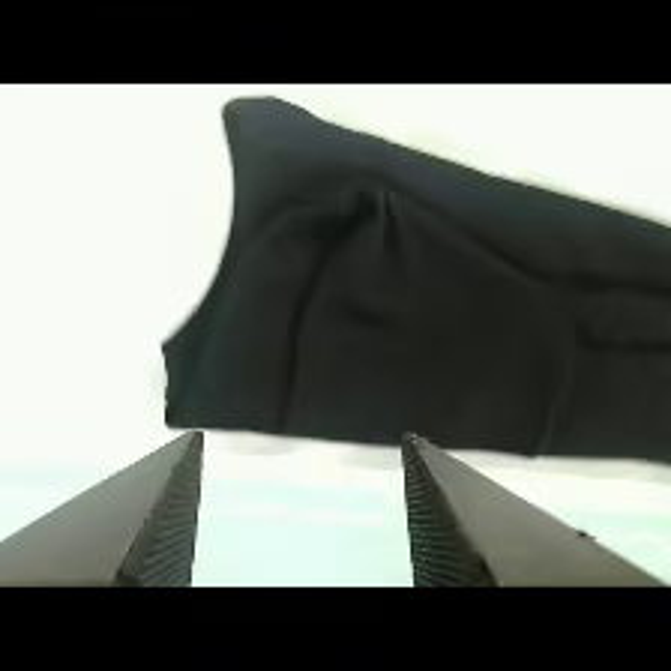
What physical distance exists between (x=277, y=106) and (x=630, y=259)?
0.252m

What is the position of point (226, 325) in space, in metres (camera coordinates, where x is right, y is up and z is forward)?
(-0.049, 0.012, 0.405)

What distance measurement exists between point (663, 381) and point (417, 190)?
23.0 cm

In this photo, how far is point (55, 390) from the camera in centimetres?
38.2

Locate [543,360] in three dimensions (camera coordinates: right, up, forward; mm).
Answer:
(150, -9, 468)

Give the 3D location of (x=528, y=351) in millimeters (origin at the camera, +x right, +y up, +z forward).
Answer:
(139, -3, 464)

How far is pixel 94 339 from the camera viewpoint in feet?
1.264

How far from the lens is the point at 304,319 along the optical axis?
0.415m

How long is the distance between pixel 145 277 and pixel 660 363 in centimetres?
35.3

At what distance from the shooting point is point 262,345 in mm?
411

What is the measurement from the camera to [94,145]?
373 mm

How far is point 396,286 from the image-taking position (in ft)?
1.406

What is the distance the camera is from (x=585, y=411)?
485 millimetres

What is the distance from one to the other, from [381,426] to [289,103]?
19.8 cm

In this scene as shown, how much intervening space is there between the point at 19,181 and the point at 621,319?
38.0 cm

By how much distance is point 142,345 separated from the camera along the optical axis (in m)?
0.394

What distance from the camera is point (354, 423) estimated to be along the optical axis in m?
0.437

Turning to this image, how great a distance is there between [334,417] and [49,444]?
0.161m
